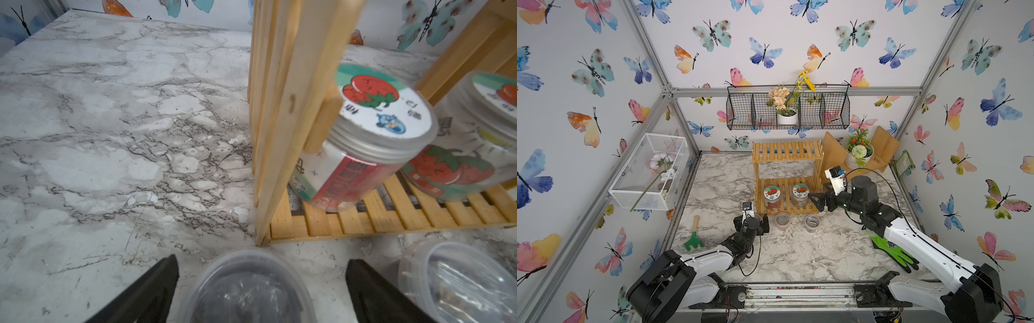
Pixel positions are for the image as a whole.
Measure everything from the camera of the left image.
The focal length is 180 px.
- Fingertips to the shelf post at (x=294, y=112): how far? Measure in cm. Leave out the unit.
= 7.8
